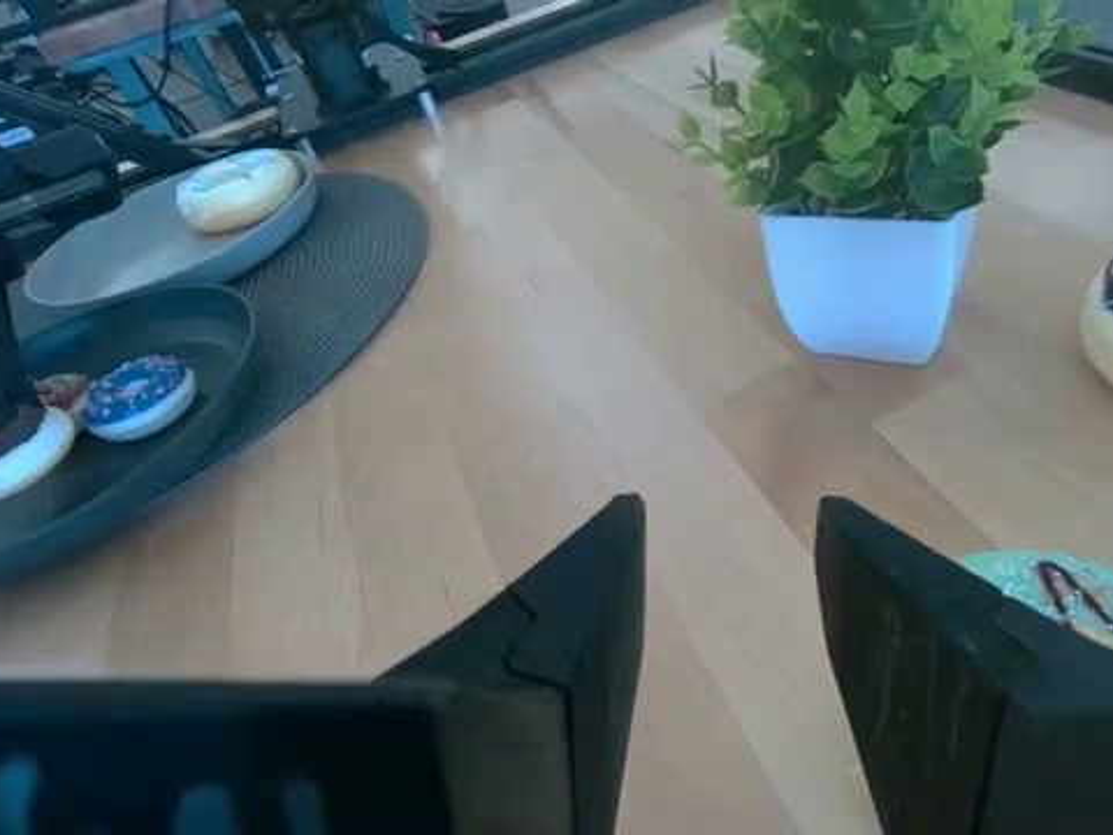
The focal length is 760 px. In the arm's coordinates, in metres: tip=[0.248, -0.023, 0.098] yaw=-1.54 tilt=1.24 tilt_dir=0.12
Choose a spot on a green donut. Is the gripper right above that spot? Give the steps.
Green donut: at (1097, 608)
Where the gripper would land: (821, 832)
Error right in the picture ~ 0.071 m
Error up in the picture ~ 0.032 m
Picture right, in the arm's axes = (cos(yaw), sin(yaw)) = (cos(-1.54), sin(-1.54)) = (0.031, -1.000)
Picture up, in the arm's axes = (-sin(yaw), cos(yaw)) = (1.000, 0.031)
Move = error right * picture right + error up * picture up = 0.071 * (0.031, -1.000) + 0.032 * (1.000, 0.031) = (0.034, -0.070) m
New position = tip + move = (0.248, -0.023) + (0.034, -0.070) = (0.282, -0.093) m
Length of the move = sqrt(0.034**2 + (-0.070)**2) = 0.078 m
Lined up (within 0.02 m)? 0.078 >= 0.02, so no
